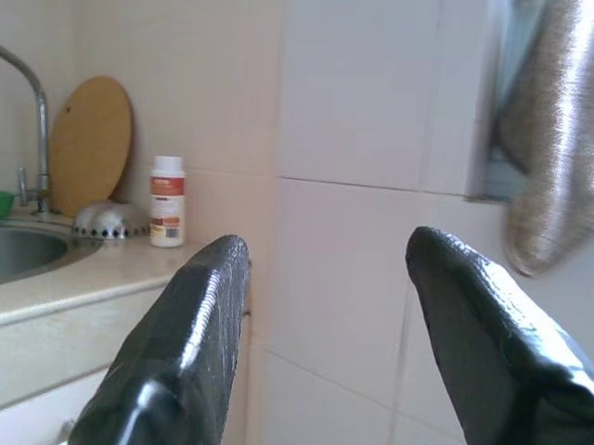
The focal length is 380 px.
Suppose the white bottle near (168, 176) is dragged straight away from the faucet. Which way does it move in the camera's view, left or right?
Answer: right
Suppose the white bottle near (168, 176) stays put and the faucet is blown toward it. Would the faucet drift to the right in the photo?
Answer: yes
